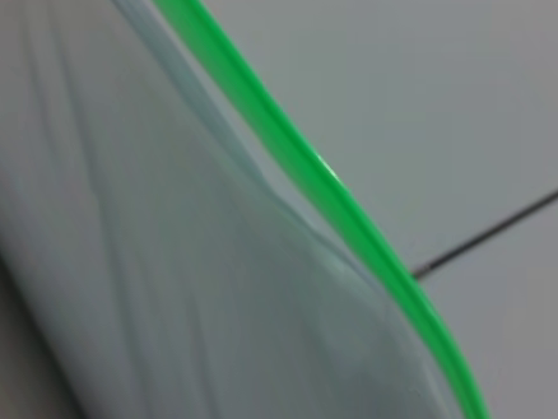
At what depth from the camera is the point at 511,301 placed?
0.392 meters

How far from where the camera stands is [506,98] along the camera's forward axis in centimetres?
40.9

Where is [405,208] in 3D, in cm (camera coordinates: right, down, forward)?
(6.7, -0.1, 40.8)

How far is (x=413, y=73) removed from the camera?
419mm

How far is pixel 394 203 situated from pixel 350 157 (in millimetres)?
34

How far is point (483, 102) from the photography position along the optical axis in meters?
0.411

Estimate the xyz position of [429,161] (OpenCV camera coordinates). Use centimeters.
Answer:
(8.0, -2.6, 40.9)

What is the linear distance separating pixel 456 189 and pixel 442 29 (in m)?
0.089

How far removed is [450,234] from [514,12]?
127 millimetres

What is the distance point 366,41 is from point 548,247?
0.146 m

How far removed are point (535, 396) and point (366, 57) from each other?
19.5cm

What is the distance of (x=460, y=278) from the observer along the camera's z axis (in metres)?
0.397

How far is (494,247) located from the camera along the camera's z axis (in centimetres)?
39.7

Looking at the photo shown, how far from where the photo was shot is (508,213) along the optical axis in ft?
1.305

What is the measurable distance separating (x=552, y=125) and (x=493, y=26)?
6.3 centimetres

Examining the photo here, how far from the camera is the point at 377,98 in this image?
0.420 m

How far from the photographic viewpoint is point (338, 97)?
0.423 m

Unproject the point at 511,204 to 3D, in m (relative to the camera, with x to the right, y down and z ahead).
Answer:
(0.119, -0.003, 0.399)
